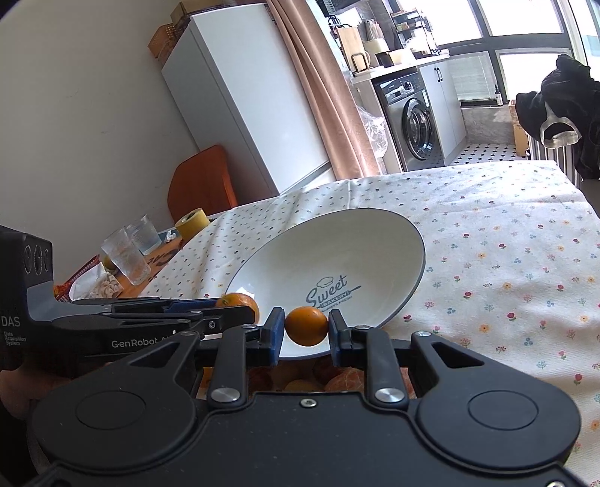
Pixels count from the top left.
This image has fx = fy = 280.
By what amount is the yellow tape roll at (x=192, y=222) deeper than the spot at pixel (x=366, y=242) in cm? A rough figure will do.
31
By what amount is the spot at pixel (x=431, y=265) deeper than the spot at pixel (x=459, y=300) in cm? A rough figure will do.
5
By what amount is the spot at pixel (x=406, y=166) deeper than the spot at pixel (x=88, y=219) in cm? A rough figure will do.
59
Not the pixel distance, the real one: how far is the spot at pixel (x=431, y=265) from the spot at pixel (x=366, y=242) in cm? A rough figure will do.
8
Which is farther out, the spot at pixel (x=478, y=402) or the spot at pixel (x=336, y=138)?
spot at pixel (x=336, y=138)
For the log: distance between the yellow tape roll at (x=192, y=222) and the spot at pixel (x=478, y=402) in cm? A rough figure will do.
65
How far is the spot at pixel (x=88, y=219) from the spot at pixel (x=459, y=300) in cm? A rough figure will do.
148
